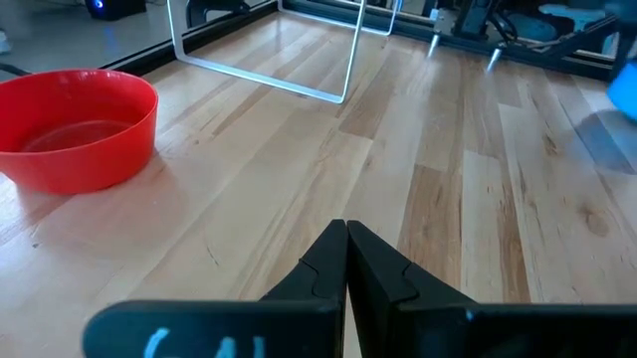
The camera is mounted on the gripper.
For this image, determine the depth of point (451,224). Give it in mm. Leave out the unit.
240

what is distance of point (597,53) to the camera
Give it in mm. Leave out the unit.
544

Tell me the distance from the viewpoint to point (364,276). Give it in mm. Leave out the unit.
78

Camera-to-point (375,161) range, in mm? Leave out the unit.
287

What is the depth value of point (299,283), in mm? Leave out the unit.
63

What's the depth of point (608,224) in this frame, in mm? Leave out the unit.
261

